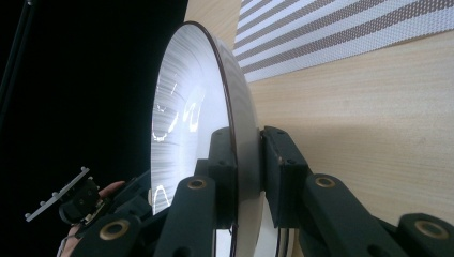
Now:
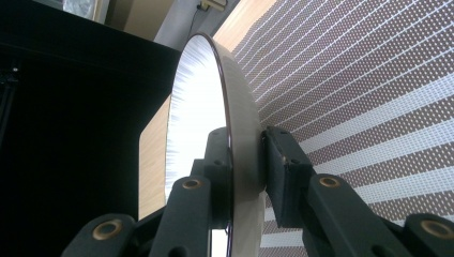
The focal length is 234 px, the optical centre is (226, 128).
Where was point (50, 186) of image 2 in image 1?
[90, 28]
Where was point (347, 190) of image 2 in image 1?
on the gripper
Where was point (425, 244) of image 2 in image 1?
on the gripper
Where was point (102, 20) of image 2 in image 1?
out of view
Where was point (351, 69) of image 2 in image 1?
out of view
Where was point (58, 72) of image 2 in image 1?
out of view
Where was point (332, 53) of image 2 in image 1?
out of view
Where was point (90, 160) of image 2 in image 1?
[129, 16]
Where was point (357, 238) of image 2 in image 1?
on the gripper
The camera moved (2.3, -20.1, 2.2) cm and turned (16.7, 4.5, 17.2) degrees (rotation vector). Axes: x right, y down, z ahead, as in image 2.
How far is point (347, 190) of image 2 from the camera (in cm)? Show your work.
Same point in image 1: it moves with the camera, so can't triangulate
Depth ≈ 6.5 cm
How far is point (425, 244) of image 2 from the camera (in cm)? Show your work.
Same point in image 1: it moves with the camera, so can't triangulate
Depth ≈ 5.0 cm
